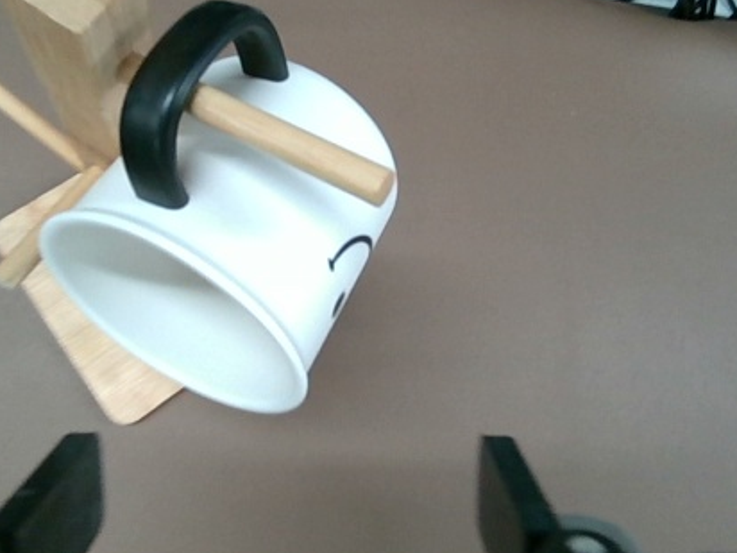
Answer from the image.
| required lateral move for the cup at 233,255 | left |
| fingertip plane to the cup at 233,255 (m) | 0.03 |
